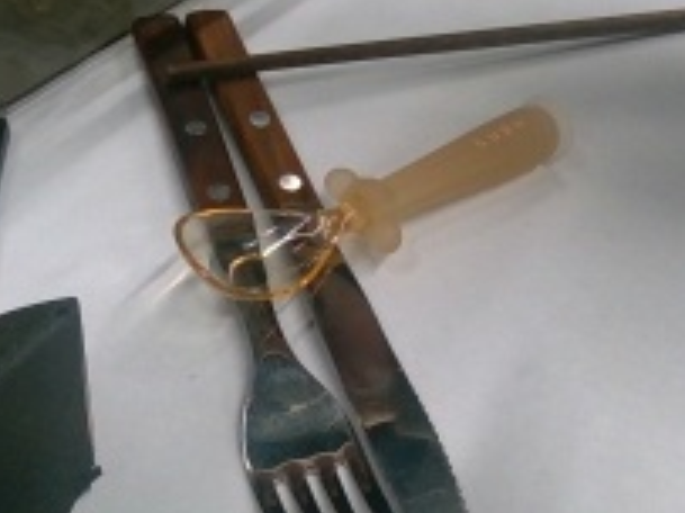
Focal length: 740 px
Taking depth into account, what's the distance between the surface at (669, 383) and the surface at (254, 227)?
108 mm

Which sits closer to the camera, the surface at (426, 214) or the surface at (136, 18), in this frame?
the surface at (426, 214)

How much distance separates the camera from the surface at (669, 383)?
177 mm

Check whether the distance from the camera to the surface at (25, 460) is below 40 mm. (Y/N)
N

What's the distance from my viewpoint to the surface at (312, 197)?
193 mm

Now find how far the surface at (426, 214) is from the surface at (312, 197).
35 mm

